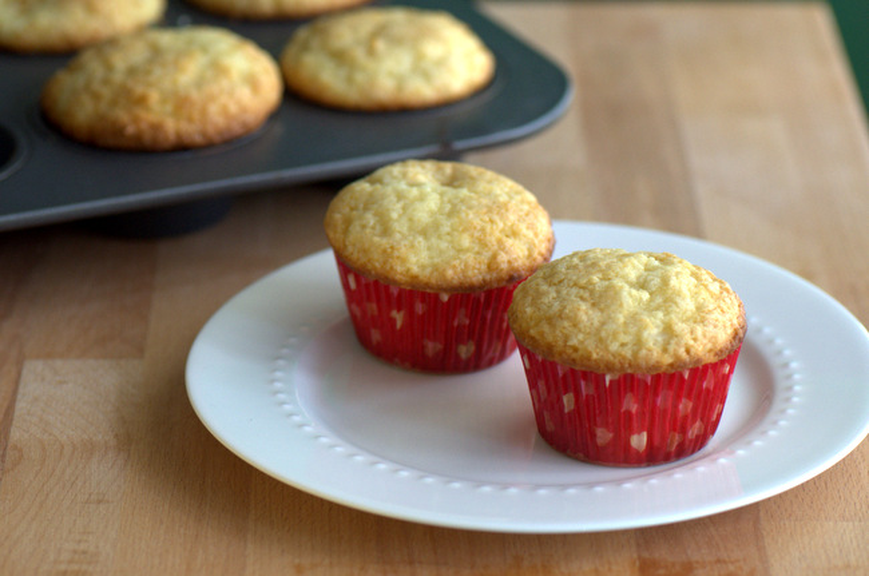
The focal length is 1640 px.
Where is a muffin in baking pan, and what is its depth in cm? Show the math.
Location: (163, 90)
Endpoints: (40, 100), (281, 82)
Span in the image = √((281 - 40)² + (100 - 82)²) = 242 px
Actual span ≈ 9.0 cm
Depth = focal length · actual span / span in the image = 1640 · 9.0 / 242 = 61.0 cm
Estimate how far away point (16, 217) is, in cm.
54.5
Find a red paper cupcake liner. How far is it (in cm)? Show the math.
Location: (626, 410)
Endpoints: (532, 405), (719, 410)
Span in the image = √((719 - 532)² + (410 - 405)²) = 187 px
Actual span ≈ 5.4 cm
Depth = focal length · actual span / span in the image = 1640 · 5.4 / 187 = 47.4 cm
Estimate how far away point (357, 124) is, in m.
0.626
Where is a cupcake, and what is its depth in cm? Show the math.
Location: (626, 353)
Endpoints: (511, 310), (725, 390)
Span in the image = √((725 - 511)² + (390 - 310)²) = 228 px
Actual span ≈ 6.5 cm
Depth = focal length · actual span / span in the image = 1640 · 6.5 / 228 = 46.8 cm
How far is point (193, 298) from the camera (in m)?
0.585
